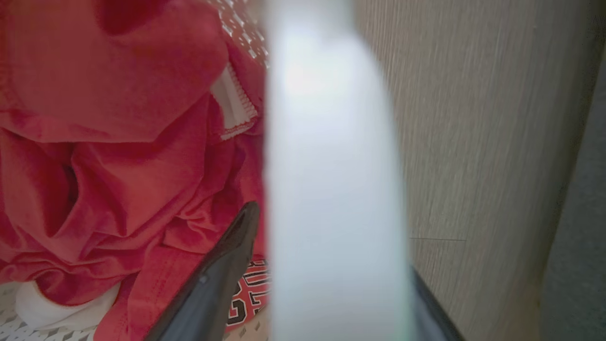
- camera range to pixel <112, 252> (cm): 13
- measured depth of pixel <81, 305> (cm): 13
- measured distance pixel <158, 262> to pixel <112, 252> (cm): 3
